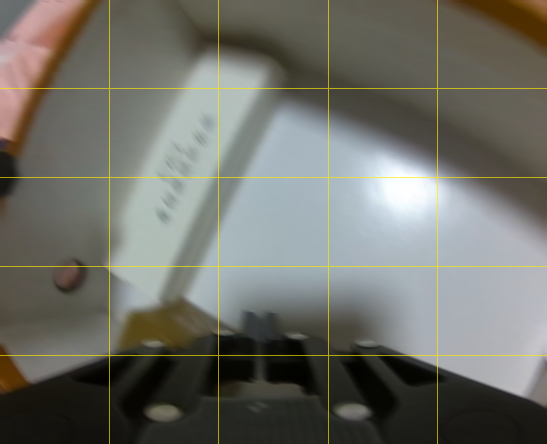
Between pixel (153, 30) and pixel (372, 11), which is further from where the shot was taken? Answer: pixel (153, 30)
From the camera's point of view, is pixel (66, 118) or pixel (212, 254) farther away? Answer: pixel (212, 254)
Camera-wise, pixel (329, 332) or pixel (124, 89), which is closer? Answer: pixel (124, 89)
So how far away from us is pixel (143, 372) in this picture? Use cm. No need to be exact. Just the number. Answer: 7
